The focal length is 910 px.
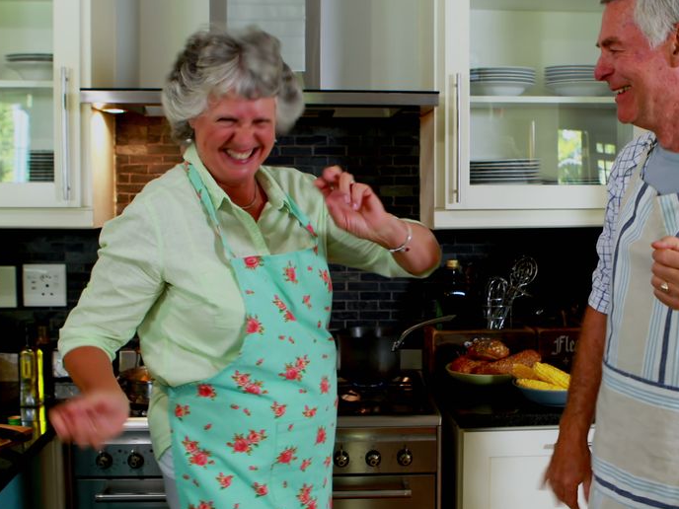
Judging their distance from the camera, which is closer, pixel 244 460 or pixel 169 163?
pixel 244 460

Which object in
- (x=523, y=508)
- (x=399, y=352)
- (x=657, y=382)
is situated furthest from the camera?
(x=399, y=352)

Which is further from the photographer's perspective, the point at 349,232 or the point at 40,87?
the point at 40,87

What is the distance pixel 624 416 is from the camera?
1599 mm

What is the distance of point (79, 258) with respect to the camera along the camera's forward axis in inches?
119

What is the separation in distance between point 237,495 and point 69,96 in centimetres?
134

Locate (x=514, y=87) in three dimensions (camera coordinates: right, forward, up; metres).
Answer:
(0.52, 2.64, 0.49)

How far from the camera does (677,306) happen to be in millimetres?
1387

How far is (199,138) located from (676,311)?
35.2 inches

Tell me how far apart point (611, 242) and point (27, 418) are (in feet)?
5.58

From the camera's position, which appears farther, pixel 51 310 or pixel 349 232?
pixel 51 310

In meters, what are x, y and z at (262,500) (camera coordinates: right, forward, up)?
(-0.14, 1.70, -0.46)

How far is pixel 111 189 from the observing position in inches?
114

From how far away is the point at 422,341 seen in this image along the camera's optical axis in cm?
303

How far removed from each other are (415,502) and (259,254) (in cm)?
109

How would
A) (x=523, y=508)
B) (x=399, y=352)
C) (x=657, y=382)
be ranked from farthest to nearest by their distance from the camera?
(x=399, y=352)
(x=523, y=508)
(x=657, y=382)

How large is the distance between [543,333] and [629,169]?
115 cm

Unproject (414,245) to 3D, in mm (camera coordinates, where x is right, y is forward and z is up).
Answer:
(143, 1729, 18)

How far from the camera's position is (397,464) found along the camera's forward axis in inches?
97.2

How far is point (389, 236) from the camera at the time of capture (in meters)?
1.69

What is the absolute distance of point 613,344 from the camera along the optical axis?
165 centimetres

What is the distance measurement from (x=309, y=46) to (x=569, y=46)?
78 centimetres

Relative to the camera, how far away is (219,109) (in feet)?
5.32
